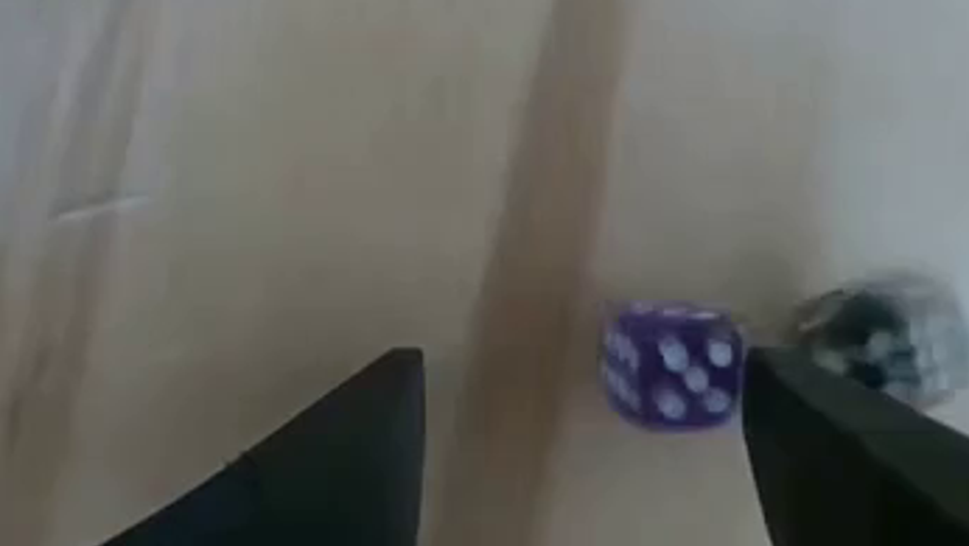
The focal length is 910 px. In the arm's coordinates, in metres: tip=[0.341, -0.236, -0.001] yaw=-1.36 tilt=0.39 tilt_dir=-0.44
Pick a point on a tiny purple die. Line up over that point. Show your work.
Tiny purple die: pixel (670, 368)
Where the gripper would land: (584, 379)
Error right in the picture ≈ 0.009 m
Error up in the picture ≈ 0.002 m
Picture right, in the arm's axes = (cos(yaw), sin(yaw)) = (cos(-1.36), sin(-1.36)) = (0.209, -0.978)
Picture up, in the arm's axes = (-sin(yaw), cos(yaw)) = (0.978, 0.209)
Move = error right × picture right + error up × picture up = 0.009 × (0.209, -0.978) + 0.002 × (0.978, 0.209) = (0.004, -0.008) m
Target = tip + move = (0.341, -0.236) + (0.004, -0.008) = (0.345, -0.244) m
Length of the move = √(0.004² + (-0.008)²) = 0.009 m
Lined up before the move (within 0.02 m)? 0.009 < 0.02, so yes
